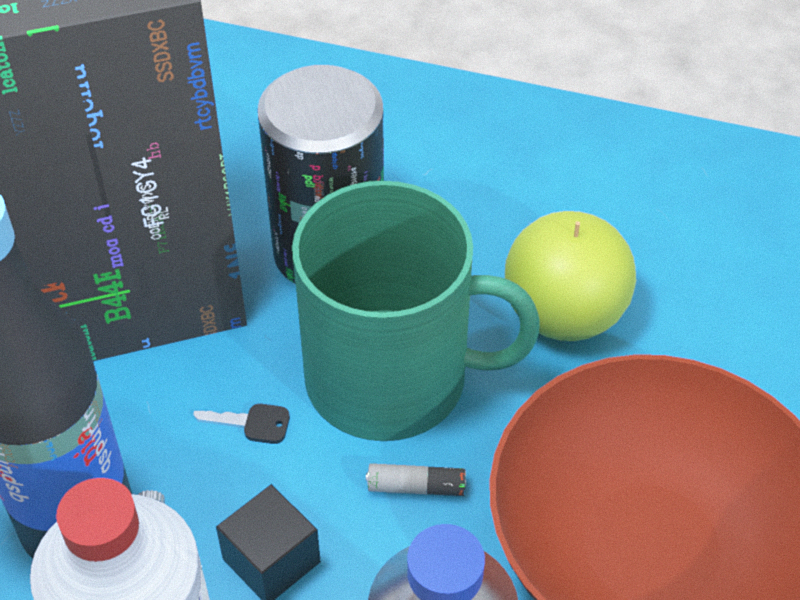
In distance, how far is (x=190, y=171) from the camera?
66.7cm

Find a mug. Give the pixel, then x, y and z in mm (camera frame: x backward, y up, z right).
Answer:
[392,271], at (-747, 16, -4)

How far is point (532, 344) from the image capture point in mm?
701

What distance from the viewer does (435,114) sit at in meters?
0.88

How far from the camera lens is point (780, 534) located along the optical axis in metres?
0.67

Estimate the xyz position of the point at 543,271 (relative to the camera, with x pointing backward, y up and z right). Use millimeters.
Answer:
(-722, 15, 76)

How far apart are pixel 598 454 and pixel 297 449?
0.519ft

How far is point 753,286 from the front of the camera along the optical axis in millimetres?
791

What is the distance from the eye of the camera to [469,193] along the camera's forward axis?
837 mm

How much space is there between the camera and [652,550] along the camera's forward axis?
2.228 feet

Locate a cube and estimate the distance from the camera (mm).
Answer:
(269, 544), 646 mm

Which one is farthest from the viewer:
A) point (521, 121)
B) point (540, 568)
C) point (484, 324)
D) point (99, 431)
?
point (521, 121)

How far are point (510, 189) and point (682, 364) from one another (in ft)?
0.63

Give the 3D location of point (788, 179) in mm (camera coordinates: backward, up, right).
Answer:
(-845, 75, 242)

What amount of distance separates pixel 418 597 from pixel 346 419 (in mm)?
196

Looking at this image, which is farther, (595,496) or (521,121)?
(521,121)

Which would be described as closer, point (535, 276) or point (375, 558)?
point (375, 558)

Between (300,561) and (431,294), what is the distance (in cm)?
17.1

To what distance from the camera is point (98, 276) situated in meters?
0.70
